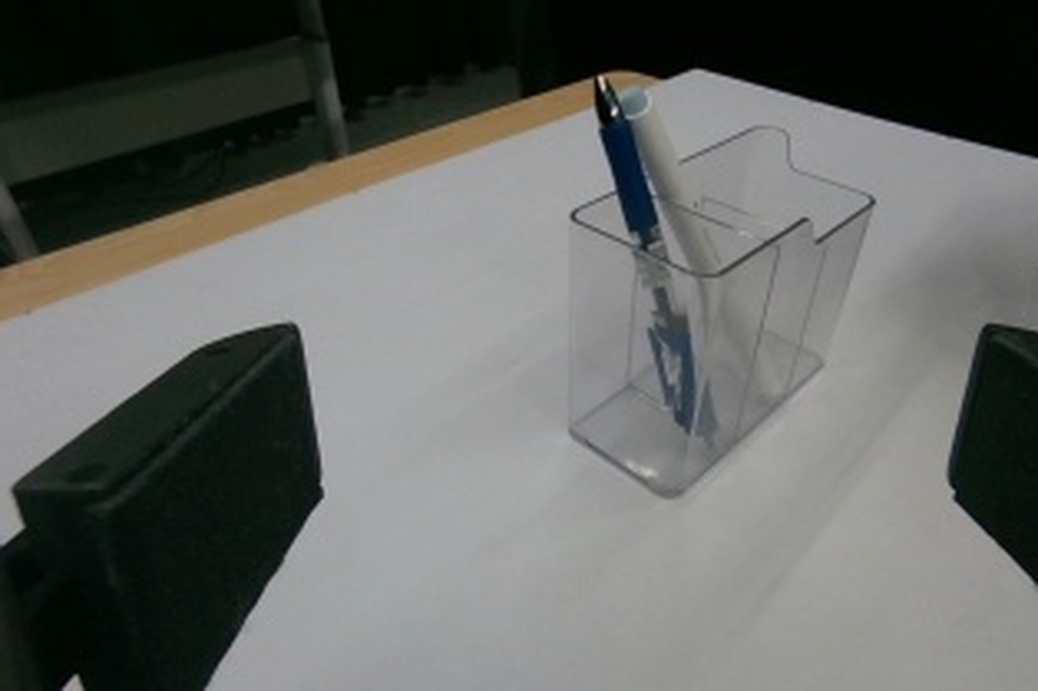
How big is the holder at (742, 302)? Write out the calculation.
Physical size ≈ 14.9 cm
Edge pixels: (568, 416), (809, 175)
Apparent size = √((809 − 568)² + (416 − 175)²) = 341 px
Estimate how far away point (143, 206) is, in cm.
186.7
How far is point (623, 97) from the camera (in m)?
0.255
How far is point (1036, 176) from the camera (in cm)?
52.7
